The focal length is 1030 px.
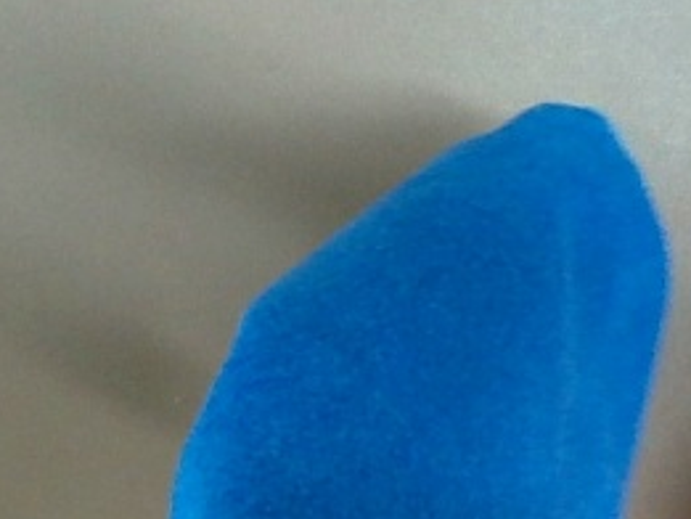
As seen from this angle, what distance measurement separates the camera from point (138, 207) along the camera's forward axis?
44.6 centimetres

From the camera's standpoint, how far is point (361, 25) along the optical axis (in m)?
0.418

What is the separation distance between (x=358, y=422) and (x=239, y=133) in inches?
11.96

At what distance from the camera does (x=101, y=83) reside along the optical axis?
1.441ft

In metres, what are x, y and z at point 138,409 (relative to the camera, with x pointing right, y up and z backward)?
(-0.095, -0.069, -0.463)

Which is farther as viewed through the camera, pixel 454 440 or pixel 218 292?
pixel 218 292

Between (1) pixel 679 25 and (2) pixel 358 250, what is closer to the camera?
(2) pixel 358 250

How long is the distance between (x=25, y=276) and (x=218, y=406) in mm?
343

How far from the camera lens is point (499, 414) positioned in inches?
5.85

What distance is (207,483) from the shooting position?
0.136 metres

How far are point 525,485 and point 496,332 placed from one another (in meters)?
0.023

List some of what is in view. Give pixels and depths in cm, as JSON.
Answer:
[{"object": "cloth", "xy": [430, 443], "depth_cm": 14.5}]

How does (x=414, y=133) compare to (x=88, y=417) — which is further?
(x=88, y=417)

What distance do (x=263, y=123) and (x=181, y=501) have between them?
307 mm

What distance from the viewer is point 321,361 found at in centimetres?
14.6

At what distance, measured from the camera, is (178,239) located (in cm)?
44.6

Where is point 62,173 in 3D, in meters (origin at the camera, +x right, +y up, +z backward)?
(-0.125, 0.038, -0.449)

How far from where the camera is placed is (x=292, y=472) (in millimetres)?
137
